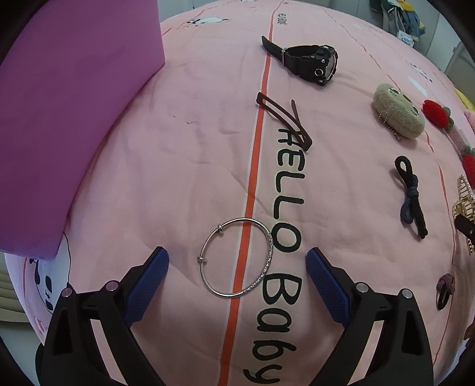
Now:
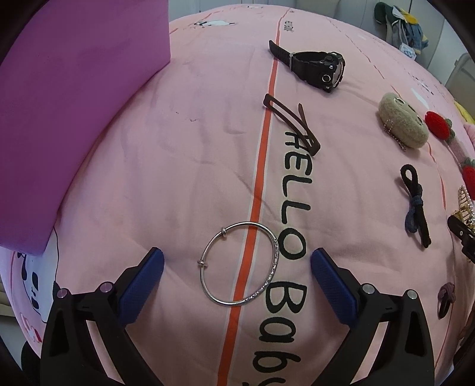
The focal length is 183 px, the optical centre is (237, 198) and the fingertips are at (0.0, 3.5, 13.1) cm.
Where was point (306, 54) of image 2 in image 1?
[299, 48]
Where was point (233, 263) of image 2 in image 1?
[230, 257]
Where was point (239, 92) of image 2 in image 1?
[233, 92]
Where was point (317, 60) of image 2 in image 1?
[309, 54]
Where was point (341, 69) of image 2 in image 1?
[334, 61]
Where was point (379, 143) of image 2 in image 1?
[373, 135]
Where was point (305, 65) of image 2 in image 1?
[297, 60]
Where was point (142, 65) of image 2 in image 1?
[138, 70]
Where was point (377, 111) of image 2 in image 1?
[372, 102]
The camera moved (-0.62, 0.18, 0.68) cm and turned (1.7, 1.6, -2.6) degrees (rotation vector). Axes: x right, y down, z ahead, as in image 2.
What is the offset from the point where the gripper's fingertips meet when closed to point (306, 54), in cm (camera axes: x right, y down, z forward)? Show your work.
Match in image 1: (299, 48)
Lens distortion: too large to triangulate
Depth ≈ 17.2 cm
Right of the camera ≈ 9.1 cm
Down from the camera ≈ -19.1 cm
From the fingertips = (right, down, depth) - fingertips = (9.1, -19.1, 17.2) - (0.0, 3.5, 13.1) = (9.1, -22.6, 4.1) cm
If I closed now, would that point be between the fingertips? no
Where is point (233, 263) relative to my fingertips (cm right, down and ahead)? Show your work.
Match in image 1: (230, 257)
Lens distortion: small
Without the rotation = (230, 257) rotated by (-1.7, -1.6, 2.6) degrees = (222, 263)
Shift in x = 222 - 233 = -11 px
Pixels from centre = 222 - 237 = -15 px
Depth = (focal length × move right - pixels from centre × move ahead) / shift = (183 × (-0.62) - (-15) × 0.68) / (-11) = (-113.46 - (-10.2)) / (-11) = -103.26 / (-11) = 9.4 cm
Right of the camera ≈ -0.2 cm
Down from the camera ≈ 3.5 cm
From the fingertips = (right, down, depth) - fingertips = (-0.2, 3.5, 9.4) - (0.0, 3.5, 13.1) = (-0.2, 0.0, -3.7) cm
If I closed now, would that point be between the fingertips? maybe
